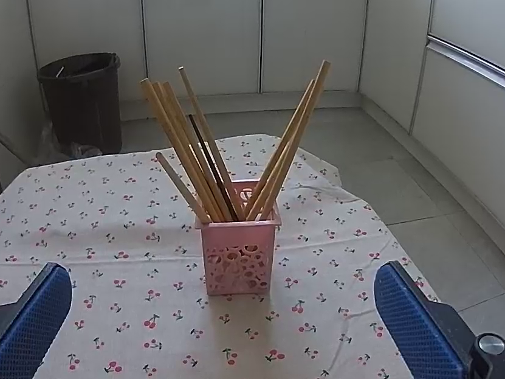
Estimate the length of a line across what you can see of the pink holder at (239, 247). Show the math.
Actual span: about 6.9 cm
Edges: (203, 257), (274, 250)
Apparent span = sqrt((274 - 203)^2 + (257 - 250)^2) = 71 px
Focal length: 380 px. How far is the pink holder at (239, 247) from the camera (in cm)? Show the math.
Depth = focal length * actual span / apparent span = 380 * 6.9 / 71 = 36.9 cm
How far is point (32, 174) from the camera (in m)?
0.597
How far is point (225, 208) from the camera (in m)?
0.382
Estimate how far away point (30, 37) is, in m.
1.120
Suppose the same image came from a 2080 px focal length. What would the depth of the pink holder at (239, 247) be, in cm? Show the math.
Depth = focal length * actual span / apparent span = 2080 * 6.9 / 71 = 202.1 cm
